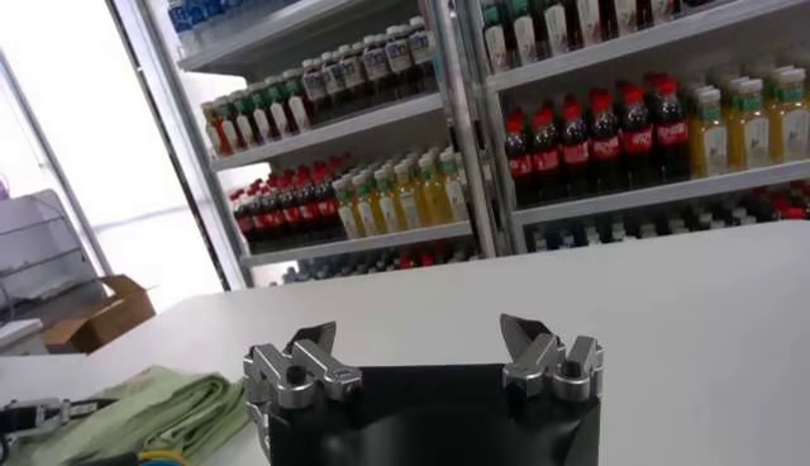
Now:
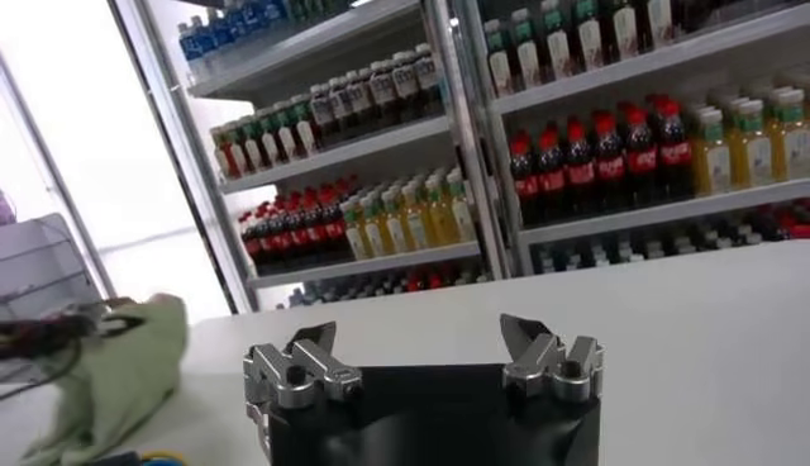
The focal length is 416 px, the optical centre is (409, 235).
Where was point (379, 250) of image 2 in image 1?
[371, 228]
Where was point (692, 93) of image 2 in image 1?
[692, 71]
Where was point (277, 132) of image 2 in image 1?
[269, 108]
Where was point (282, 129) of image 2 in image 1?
[274, 105]
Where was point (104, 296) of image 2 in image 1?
[100, 274]
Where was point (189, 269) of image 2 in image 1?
[184, 247]
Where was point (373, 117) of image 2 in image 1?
[366, 93]
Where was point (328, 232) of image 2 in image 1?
[320, 210]
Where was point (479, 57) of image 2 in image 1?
[475, 32]
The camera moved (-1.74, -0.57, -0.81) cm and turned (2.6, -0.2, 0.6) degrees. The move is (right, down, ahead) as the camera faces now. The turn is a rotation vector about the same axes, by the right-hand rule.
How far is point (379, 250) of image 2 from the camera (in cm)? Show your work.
Match in image 1: (371, 228)
Lens distortion: small
Corrected for the turn = (371, 228) rotated by (-2.6, 0.2, -0.6) degrees = (372, 247)
Disparity in x = 372 - 379 = -7 px, too small to triangulate
Depth by eye ≈ 126.3 cm
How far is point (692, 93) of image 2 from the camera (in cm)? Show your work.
Match in image 1: (692, 71)
Lens distortion: small
Corrected for the turn = (692, 71) rotated by (-2.6, 0.2, -0.6) degrees = (688, 89)
Disparity in x = 688 - 692 = -4 px, too small to triangulate
Depth by eye ≈ 109.0 cm
